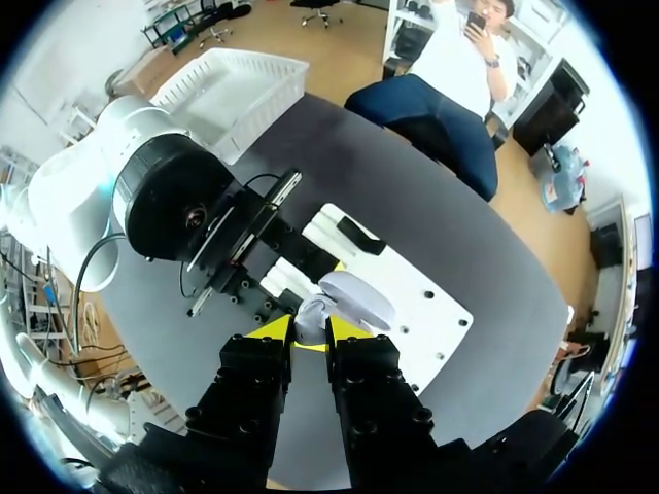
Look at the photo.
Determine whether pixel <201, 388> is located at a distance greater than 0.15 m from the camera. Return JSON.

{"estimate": true}

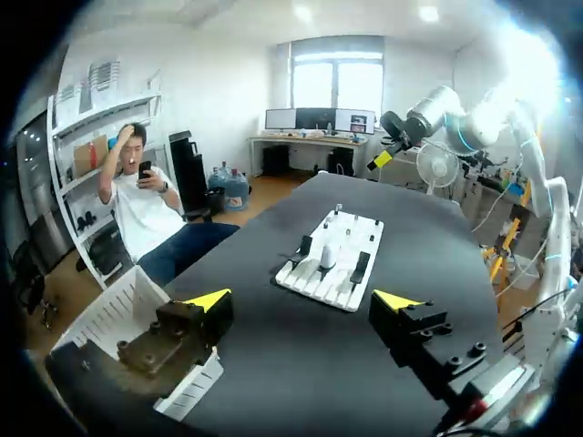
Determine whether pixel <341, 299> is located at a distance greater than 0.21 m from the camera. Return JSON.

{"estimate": true}

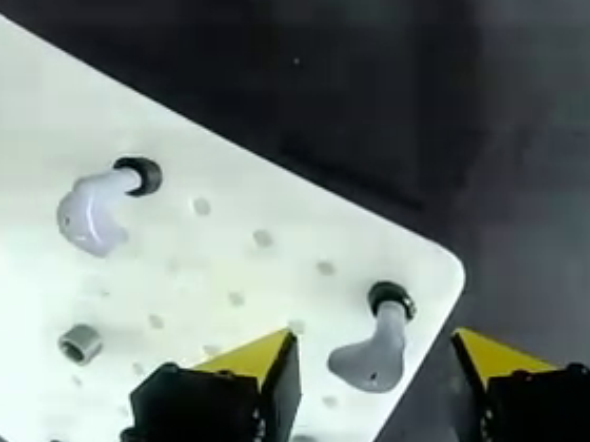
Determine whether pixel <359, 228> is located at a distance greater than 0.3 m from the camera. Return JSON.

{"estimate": false}

